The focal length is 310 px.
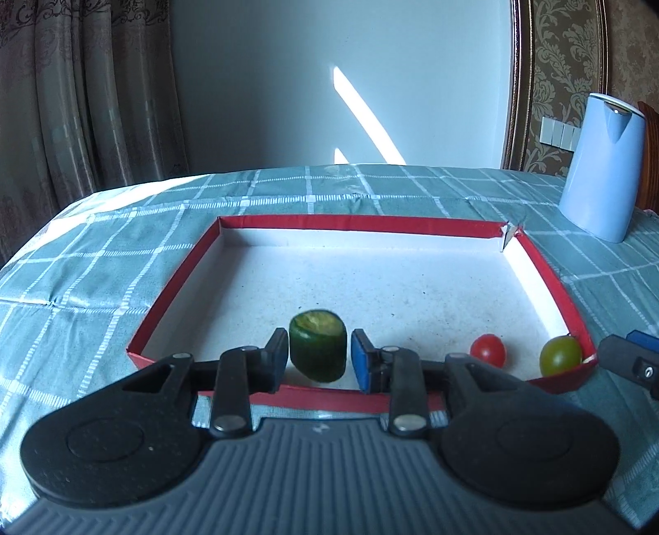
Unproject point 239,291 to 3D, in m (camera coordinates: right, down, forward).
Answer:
(-0.069, 0.027, 0.256)

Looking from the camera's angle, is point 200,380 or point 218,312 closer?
point 200,380

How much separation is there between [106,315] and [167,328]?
0.084 m

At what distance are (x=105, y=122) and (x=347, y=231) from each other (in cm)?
86.7

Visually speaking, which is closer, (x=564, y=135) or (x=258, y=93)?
(x=564, y=135)

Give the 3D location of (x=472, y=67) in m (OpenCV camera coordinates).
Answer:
(0.490, -0.622, 0.755)

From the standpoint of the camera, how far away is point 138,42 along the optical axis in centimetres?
72.3

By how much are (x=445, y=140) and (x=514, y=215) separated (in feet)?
2.147

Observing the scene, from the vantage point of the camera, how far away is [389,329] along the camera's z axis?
0.219 metres

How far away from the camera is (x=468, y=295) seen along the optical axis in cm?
24.6

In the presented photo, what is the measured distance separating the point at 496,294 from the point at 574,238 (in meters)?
0.238

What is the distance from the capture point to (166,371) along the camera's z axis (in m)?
0.082

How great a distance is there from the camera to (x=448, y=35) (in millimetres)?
718

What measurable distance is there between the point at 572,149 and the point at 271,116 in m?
1.080

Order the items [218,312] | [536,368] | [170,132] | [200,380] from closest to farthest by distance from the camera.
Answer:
[200,380] < [536,368] < [218,312] < [170,132]

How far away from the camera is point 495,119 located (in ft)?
2.699

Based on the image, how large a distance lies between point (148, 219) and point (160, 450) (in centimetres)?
41.1

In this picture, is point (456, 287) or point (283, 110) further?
point (283, 110)

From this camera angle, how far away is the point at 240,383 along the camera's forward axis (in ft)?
0.258

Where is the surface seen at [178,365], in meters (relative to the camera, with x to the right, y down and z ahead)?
(-0.044, 0.033, 0.085)

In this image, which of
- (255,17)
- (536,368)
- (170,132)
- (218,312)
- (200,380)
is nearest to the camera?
(200,380)

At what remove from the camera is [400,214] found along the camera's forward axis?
37.8 cm

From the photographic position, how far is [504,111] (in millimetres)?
763
